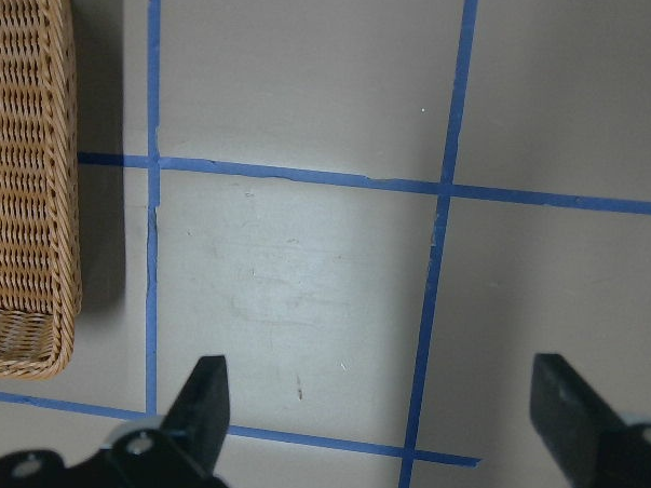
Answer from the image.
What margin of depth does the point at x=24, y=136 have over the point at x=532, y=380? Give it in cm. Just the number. 26.2
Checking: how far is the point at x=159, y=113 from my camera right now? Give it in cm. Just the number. 41.1
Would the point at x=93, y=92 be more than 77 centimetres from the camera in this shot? No
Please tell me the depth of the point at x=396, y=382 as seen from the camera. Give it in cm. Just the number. 43.6
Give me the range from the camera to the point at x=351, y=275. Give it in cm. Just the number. 42.0
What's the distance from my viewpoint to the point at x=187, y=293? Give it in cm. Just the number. 44.2
